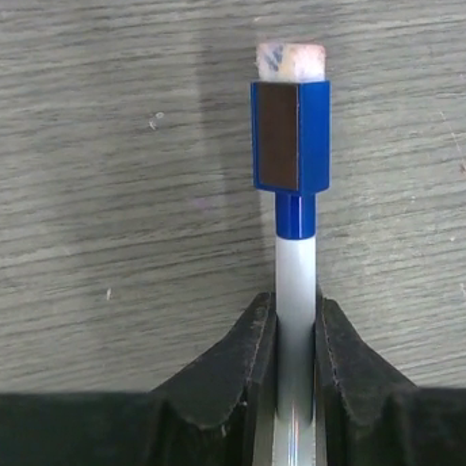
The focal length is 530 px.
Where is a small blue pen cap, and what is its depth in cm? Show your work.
Location: (289, 110)
Edges: (290, 83), (290, 193)
Apparent size = 193 - 83 = 110 px
Real size ≈ 2.2 cm
Depth = focal length * real size / apparent size = 530 * 2.2 / 110 = 10.6 cm
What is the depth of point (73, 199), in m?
0.135
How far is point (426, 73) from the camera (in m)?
0.142
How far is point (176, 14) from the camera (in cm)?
12.8
